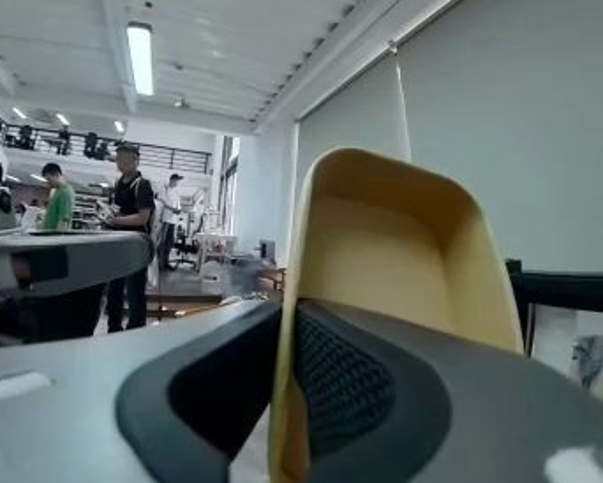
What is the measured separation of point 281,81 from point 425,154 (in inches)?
87.59

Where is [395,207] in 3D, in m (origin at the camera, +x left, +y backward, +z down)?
(-0.064, -0.175, -0.022)

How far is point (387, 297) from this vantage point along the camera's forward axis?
160 millimetres

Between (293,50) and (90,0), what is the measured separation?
2.063 metres

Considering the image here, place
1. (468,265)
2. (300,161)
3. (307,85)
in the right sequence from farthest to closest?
1. (300,161)
2. (307,85)
3. (468,265)

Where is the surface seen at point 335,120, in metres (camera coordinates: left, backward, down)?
(-0.365, -2.533, -1.229)

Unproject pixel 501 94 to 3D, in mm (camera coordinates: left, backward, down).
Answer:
(-1129, -1122, -745)

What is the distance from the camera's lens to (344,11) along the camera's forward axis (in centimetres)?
174.2

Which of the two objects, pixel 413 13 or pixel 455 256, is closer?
pixel 455 256

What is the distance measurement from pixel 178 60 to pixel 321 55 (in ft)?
5.379

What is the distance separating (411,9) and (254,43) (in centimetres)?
158.1

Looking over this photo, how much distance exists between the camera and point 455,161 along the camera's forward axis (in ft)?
4.720

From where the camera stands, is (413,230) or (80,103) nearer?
(413,230)

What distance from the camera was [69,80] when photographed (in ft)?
8.043

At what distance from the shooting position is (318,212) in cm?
16.1

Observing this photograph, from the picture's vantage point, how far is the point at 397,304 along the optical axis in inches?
6.31

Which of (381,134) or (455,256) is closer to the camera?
(455,256)

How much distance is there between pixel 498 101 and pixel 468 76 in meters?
0.276

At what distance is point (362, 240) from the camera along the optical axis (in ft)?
0.542

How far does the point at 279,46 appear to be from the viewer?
224.4 cm

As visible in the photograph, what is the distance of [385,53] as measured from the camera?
1.854 m

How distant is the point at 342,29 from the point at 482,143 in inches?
63.82

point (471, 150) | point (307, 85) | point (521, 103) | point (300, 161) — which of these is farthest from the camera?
point (300, 161)
